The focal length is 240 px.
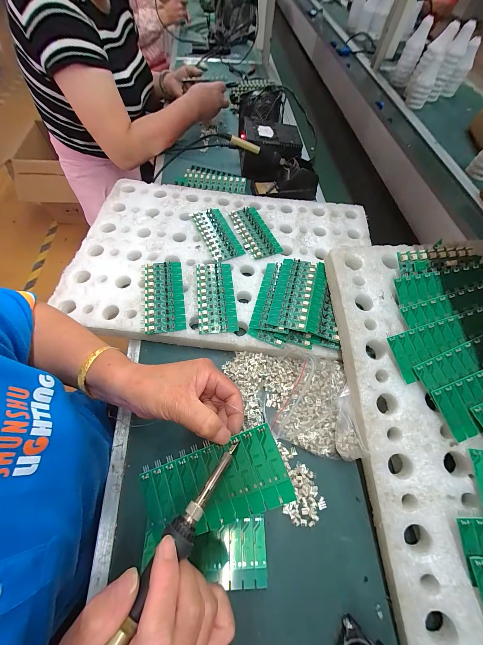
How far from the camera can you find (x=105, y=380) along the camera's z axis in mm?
226

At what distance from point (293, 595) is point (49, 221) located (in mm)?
2096

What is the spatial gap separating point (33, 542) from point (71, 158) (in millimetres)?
976

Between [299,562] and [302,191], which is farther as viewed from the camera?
[302,191]

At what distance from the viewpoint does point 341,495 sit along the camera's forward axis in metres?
0.32

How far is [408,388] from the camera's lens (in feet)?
1.02

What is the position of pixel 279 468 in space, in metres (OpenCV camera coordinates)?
(0.032, 0.125, 0.206)

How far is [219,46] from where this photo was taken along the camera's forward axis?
1111mm

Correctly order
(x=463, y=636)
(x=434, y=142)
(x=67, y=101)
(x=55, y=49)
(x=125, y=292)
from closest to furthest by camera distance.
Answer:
(x=463, y=636), (x=125, y=292), (x=55, y=49), (x=67, y=101), (x=434, y=142)

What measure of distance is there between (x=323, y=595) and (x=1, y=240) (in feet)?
7.67

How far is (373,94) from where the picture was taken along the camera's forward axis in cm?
111.8

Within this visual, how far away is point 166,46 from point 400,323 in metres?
1.93

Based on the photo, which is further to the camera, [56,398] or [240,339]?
[240,339]

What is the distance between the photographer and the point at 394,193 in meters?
0.64

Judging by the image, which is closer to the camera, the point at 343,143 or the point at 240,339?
the point at 240,339

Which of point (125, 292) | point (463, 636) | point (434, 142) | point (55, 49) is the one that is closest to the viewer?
point (463, 636)

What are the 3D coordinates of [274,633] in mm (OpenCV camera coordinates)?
(36, 333, 258)

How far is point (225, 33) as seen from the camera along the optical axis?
115.1 cm

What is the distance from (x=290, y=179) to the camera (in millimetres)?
570

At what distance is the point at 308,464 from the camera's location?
0.33 m

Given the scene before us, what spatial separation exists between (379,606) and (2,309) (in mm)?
510

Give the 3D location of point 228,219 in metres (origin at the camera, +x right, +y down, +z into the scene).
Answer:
(-0.028, -0.217, 0.510)

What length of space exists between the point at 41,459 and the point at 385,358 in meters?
0.39
